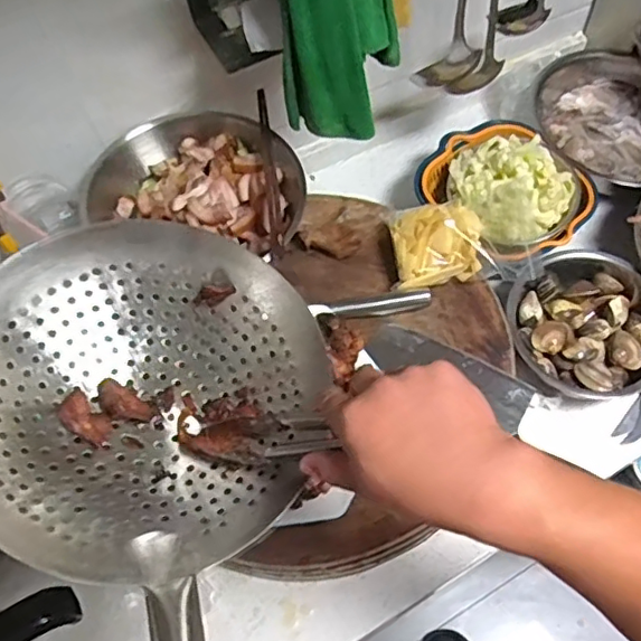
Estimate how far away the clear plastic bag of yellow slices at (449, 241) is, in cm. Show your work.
Edges: (397, 286), (498, 265)
Actual size ~ 12.5 cm
Size in pixels = sqrt((498 - 397)**2 + (286 - 265)**2) = 103 px
Focal length ~ 640 px
Depth = focal length * actual size / size in pixels = 640 * 12.5 / 103 = 77.7 cm
